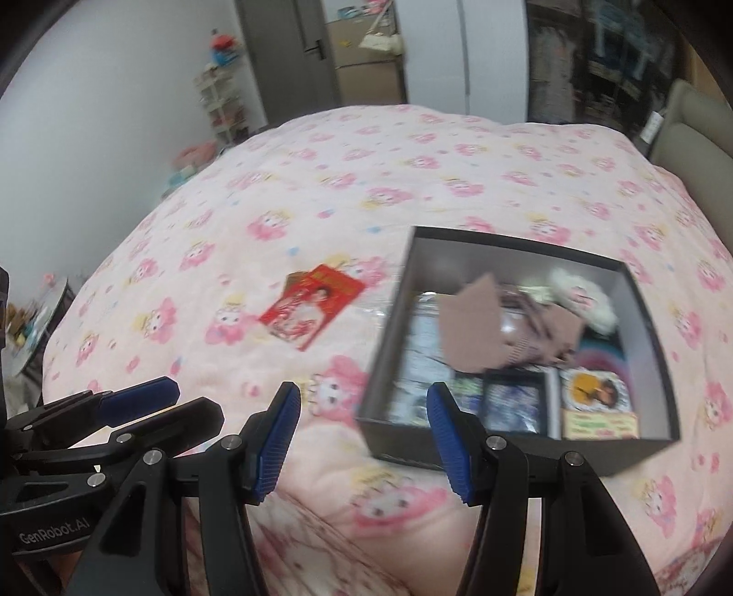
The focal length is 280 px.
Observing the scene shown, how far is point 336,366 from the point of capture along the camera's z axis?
1.057 ft

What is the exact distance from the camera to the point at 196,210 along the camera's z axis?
24.85 inches

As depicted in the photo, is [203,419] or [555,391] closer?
[203,419]

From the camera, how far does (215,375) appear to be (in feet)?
1.081

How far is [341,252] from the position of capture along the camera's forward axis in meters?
0.450

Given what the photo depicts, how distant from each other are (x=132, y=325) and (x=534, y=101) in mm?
2142

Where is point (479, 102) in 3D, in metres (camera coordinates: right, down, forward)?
(0.723, -1.319, 1.288)

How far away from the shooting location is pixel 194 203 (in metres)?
0.666

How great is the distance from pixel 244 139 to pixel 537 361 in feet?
8.618

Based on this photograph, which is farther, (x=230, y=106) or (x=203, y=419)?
(x=230, y=106)

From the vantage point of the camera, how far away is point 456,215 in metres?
0.469

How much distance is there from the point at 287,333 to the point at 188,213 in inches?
21.54

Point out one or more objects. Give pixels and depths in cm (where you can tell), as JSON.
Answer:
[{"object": "red packet", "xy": [314, 305], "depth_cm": 38.9}, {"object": "black box", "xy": [394, 349], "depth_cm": 26.8}, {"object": "white fluffy toy", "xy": [580, 296], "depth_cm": 26.6}, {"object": "grey door", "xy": [284, 60]}, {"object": "clear plastic wrapper", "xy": [374, 307]}, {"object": "pink cartoon-print bedspread", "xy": [367, 184], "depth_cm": 57.9}]

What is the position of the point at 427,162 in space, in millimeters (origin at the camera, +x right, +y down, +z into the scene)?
(159, -376, 621)

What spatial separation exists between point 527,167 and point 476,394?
66.4cm

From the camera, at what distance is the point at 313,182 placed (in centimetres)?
61.5

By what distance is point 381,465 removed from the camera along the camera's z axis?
0.793 feet

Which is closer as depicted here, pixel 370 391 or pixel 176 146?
pixel 370 391
